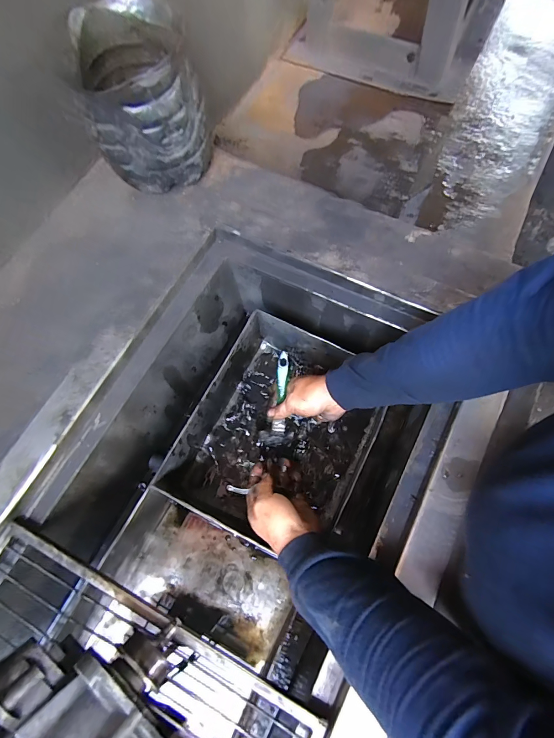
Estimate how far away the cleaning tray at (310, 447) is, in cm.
58.0
